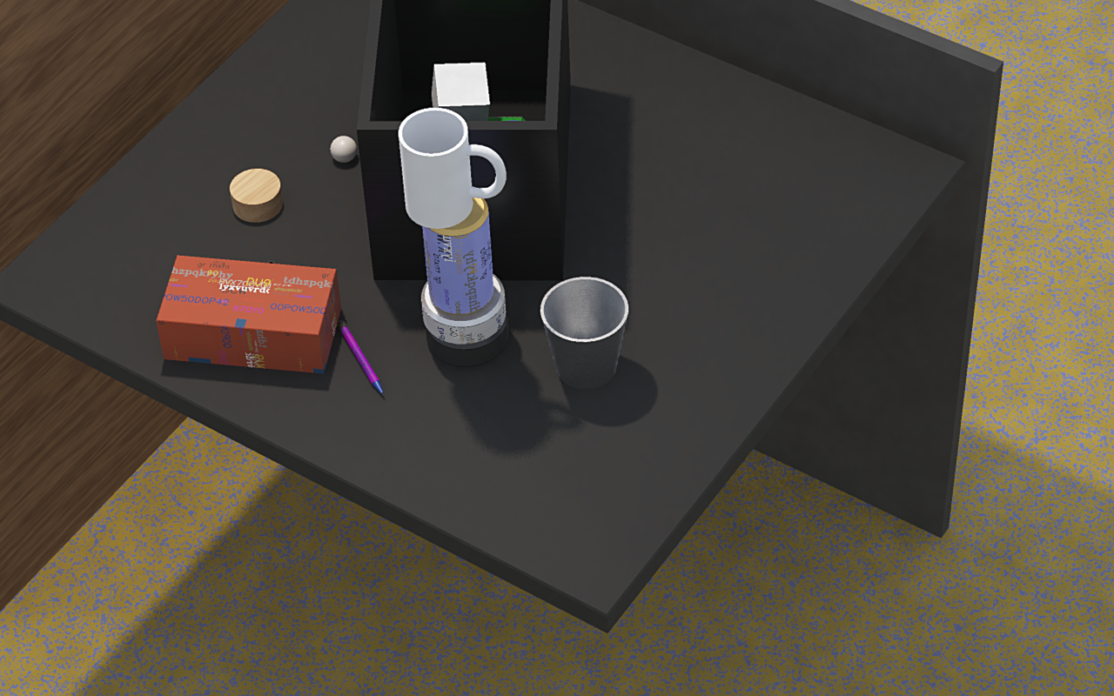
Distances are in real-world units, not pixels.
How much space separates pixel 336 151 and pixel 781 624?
0.876 metres

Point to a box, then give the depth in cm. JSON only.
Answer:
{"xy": [249, 314], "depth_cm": 288.6}

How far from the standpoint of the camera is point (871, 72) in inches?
122.77

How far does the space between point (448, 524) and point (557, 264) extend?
341 mm

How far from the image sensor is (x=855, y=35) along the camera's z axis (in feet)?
10.152

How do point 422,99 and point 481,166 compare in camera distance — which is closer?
point 481,166

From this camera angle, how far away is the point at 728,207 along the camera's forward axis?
10.013 feet

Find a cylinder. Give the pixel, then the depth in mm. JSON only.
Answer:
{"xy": [256, 195], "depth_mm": 3047}

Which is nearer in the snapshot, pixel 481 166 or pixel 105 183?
pixel 481 166

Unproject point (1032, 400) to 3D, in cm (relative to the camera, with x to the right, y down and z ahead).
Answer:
(62.9, 7.0, 375.7)

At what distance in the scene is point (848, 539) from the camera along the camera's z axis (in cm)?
361.2

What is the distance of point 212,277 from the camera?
2922 millimetres

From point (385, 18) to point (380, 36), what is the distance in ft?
0.163

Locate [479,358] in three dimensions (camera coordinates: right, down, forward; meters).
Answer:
(-0.080, 0.010, 2.899)

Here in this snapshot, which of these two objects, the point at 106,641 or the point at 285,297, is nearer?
the point at 285,297

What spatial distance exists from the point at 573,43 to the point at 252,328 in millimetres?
586

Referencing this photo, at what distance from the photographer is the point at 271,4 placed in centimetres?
354.3

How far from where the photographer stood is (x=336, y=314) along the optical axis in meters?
2.947

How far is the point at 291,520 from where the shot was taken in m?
3.660
